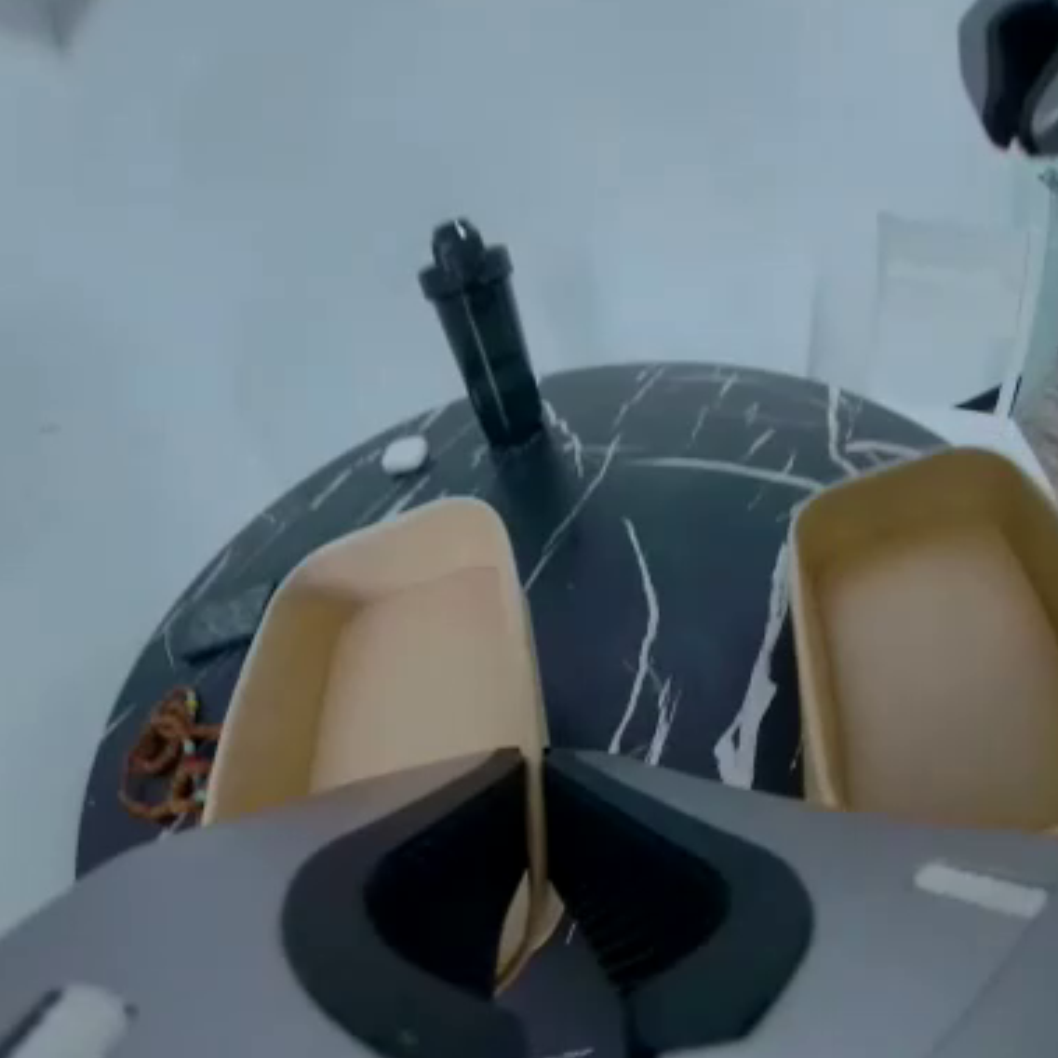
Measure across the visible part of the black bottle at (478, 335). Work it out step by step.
Actual size ≈ 7.5 cm
Edges: (447, 343), (521, 325)
Apparent size = √((521 − 447)² + (343 − 325)²) = 76 px
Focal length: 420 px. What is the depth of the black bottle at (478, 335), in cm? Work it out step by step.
Distance = focal length × actual size / apparent size = 420 × 7.5 / 76 = 41.4 cm
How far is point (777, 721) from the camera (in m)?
0.176
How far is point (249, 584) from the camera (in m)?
0.396
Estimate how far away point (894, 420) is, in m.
0.309
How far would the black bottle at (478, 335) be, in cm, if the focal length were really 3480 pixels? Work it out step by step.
Distance = focal length × actual size / apparent size = 3480 × 7.5 / 76 = 343.4 cm
